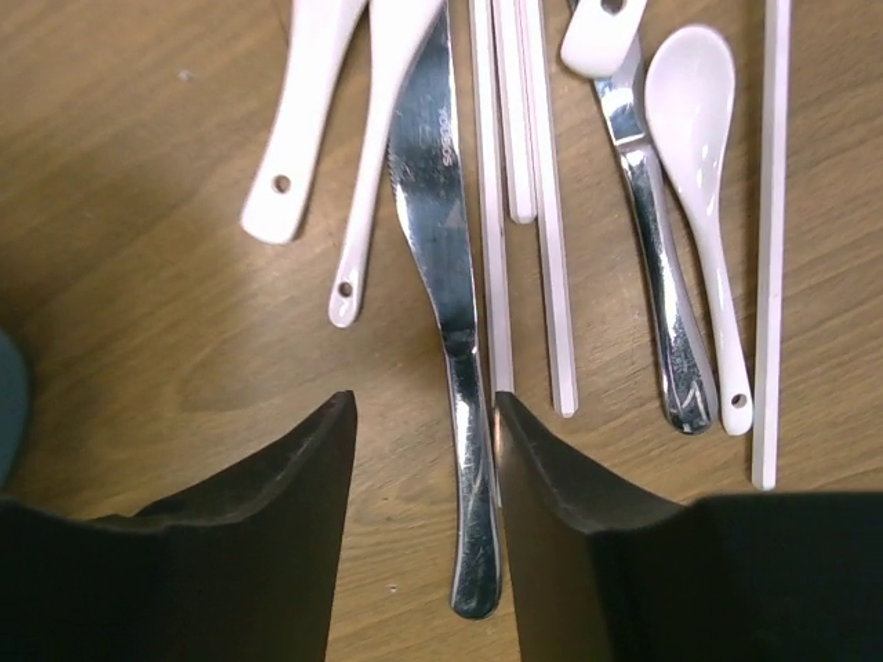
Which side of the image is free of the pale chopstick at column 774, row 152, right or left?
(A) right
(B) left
(B)
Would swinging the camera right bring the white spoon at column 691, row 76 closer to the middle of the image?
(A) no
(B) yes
(B)
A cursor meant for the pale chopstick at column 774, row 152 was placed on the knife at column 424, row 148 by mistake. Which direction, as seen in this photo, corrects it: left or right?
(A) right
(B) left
(A)
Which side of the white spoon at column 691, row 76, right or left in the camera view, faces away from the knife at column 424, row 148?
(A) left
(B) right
(B)
